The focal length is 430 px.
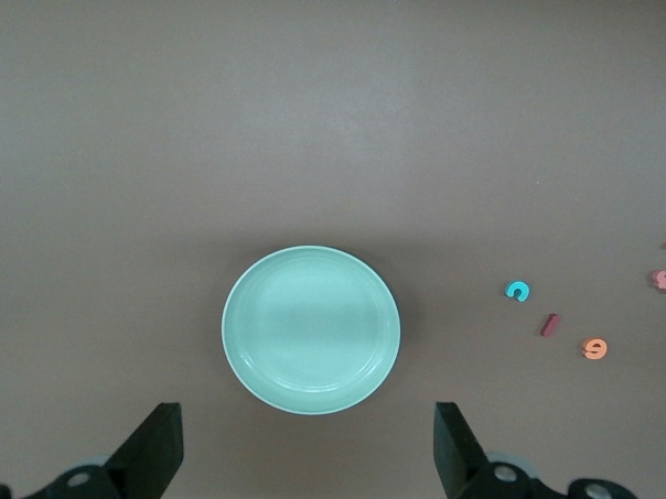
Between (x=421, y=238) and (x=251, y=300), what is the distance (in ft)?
0.668

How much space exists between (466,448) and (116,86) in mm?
487

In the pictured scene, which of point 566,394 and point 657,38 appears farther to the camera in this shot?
point 566,394

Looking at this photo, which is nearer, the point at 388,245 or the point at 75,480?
the point at 75,480

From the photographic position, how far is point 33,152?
466 millimetres

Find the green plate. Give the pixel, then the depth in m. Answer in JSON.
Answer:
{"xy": [311, 329], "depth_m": 0.494}

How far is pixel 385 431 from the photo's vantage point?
1.706ft

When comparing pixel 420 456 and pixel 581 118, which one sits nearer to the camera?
pixel 581 118

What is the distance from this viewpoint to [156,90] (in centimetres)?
45.4

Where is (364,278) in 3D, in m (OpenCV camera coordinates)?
(0.035, 0.032, 0.474)

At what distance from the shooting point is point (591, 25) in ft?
1.436

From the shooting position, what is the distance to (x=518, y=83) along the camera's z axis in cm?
44.9

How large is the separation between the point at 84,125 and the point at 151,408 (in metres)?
0.336

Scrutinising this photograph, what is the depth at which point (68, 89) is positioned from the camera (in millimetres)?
454

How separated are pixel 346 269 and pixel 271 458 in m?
0.260

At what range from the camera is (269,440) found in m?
0.524

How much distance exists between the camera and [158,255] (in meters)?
0.485

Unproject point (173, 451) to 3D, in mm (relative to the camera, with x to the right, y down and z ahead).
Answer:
(-54, 68, 144)
